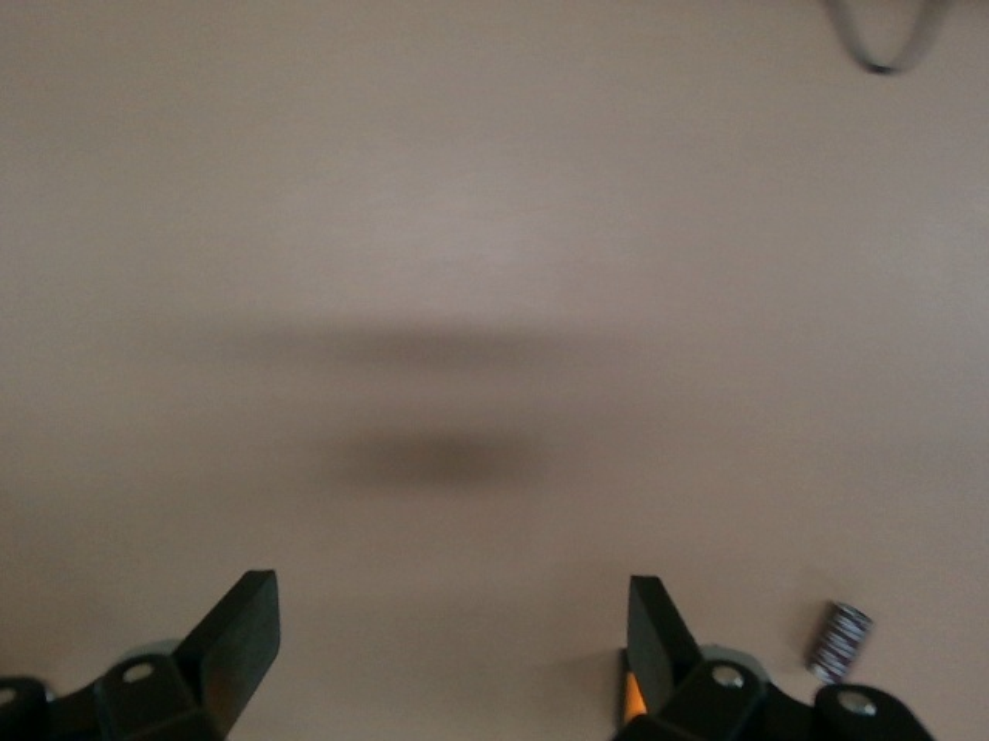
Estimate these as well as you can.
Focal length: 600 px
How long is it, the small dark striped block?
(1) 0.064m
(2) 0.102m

(1)

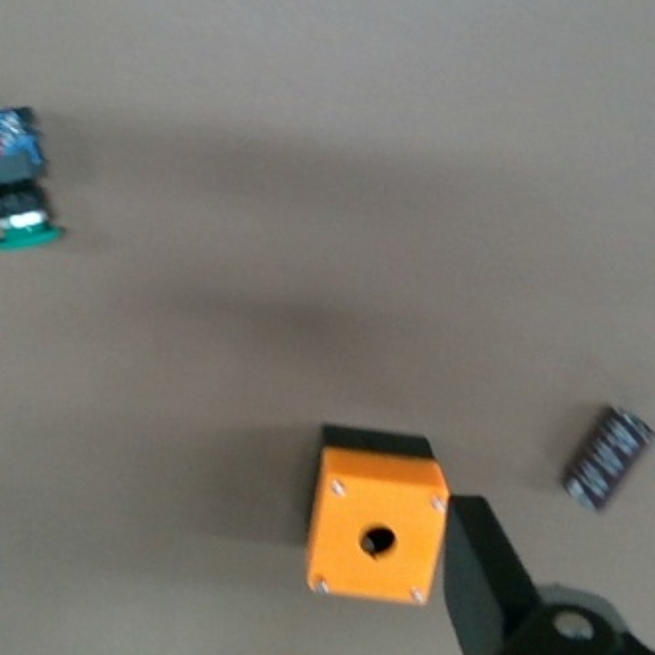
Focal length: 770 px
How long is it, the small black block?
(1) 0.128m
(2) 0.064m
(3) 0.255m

(2)

